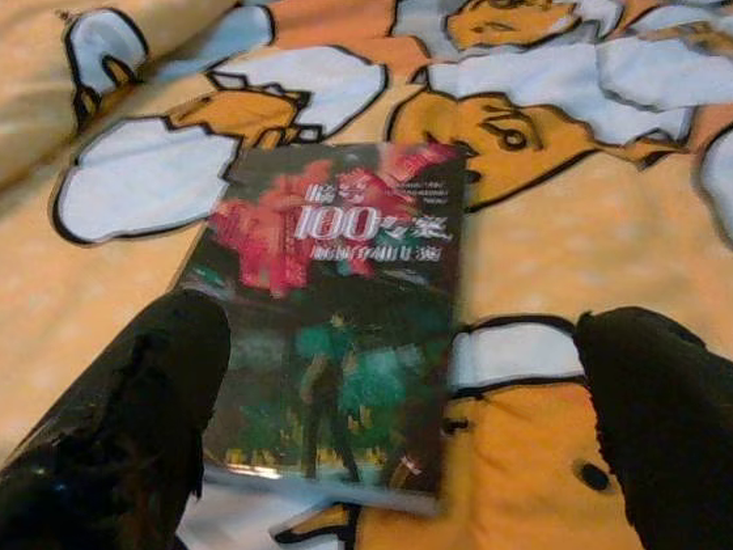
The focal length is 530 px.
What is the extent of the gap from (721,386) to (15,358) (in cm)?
28.2

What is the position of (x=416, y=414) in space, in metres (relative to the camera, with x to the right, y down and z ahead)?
(0.019, 0.052, 0.199)

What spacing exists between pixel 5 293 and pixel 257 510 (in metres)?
0.192

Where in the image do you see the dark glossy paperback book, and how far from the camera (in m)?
[337,314], 0.235 m

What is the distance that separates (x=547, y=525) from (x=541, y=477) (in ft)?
0.052

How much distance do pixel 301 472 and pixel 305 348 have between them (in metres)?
0.053

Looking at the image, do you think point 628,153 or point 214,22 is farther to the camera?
point 214,22

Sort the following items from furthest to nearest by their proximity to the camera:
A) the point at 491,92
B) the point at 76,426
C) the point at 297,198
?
the point at 491,92 > the point at 297,198 > the point at 76,426

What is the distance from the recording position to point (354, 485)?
0.604ft

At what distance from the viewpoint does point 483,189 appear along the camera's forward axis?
0.301 metres

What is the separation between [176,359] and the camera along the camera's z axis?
0.254 feet

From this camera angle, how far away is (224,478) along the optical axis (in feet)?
0.642

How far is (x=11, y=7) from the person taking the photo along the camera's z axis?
427 millimetres

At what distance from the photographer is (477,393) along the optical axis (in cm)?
21.1

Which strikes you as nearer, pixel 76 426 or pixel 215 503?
pixel 76 426

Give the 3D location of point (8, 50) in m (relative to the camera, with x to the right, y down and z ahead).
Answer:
(-0.238, -0.149, 0.350)

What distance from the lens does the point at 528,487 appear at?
0.604ft

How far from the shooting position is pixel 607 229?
268 mm
